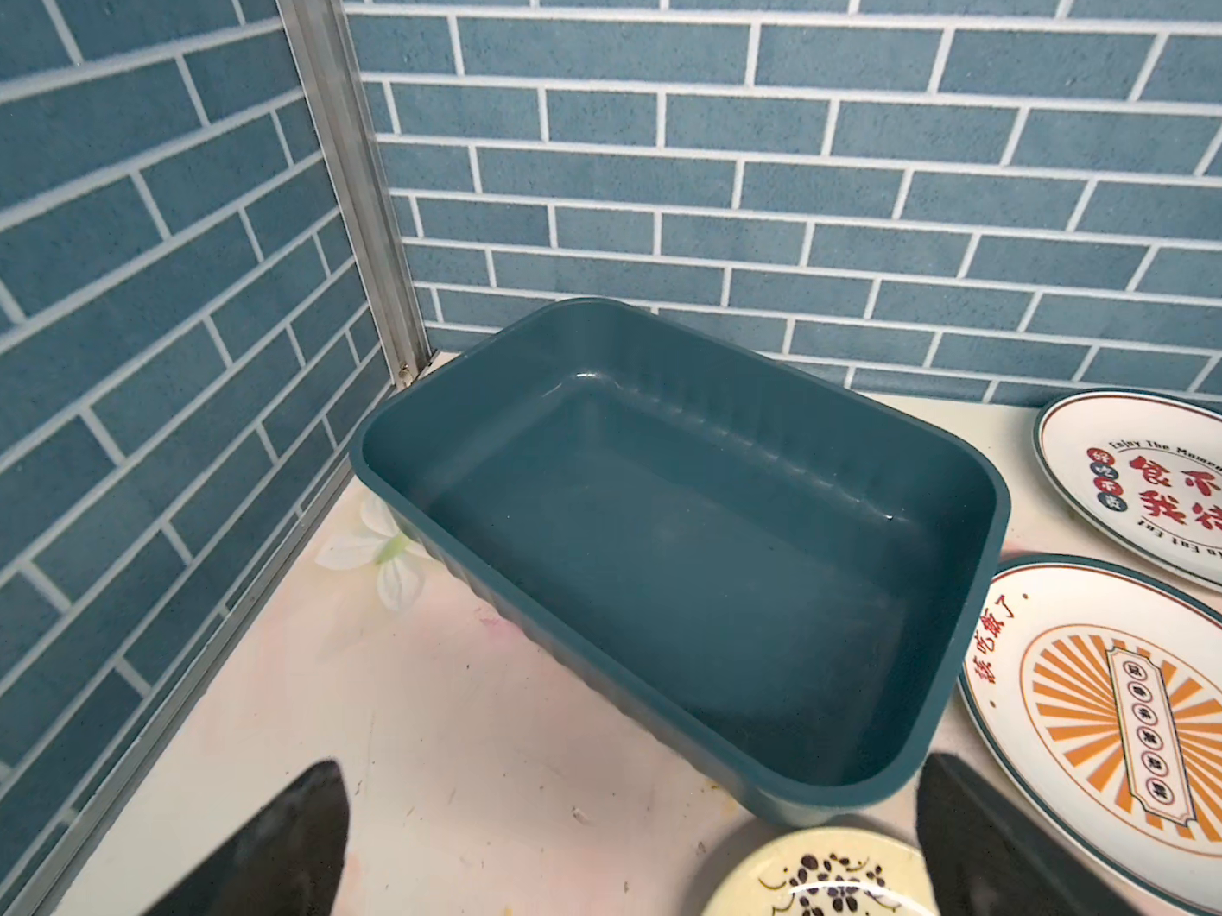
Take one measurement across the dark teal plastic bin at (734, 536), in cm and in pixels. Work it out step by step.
Real span ≈ 36.0 cm
Edges: (489, 339), (948, 696)
Apparent span = sqrt((948 - 489)^2 + (696 - 339)^2) = 581 px
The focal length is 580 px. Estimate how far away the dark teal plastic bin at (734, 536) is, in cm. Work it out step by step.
Depth = focal length * real span / apparent span = 580 * 36.0 / 581 = 35.9 cm
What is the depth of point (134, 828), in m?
0.279
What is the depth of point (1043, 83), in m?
0.385
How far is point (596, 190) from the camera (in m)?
0.480
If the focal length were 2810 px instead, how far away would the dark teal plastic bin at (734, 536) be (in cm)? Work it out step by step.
Depth = focal length * real span / apparent span = 2810 * 36.0 / 581 = 174.1 cm
